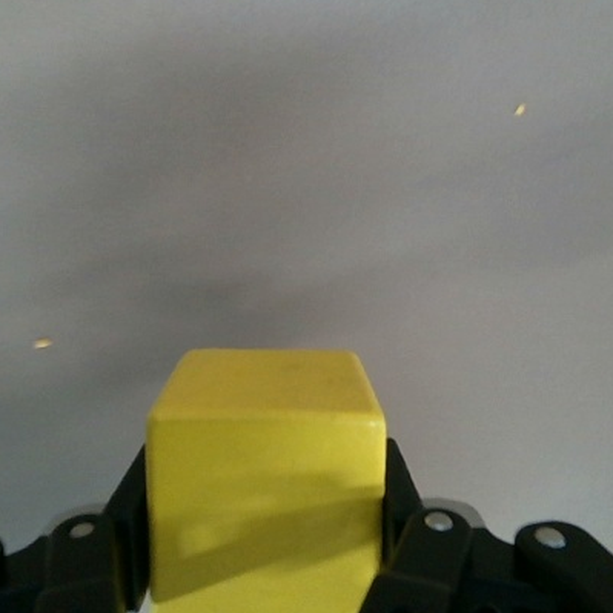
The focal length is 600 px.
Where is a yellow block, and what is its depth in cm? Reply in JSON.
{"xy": [266, 441], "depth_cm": 12.4}
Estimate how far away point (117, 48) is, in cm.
23.2
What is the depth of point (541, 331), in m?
0.290
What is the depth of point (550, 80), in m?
0.242
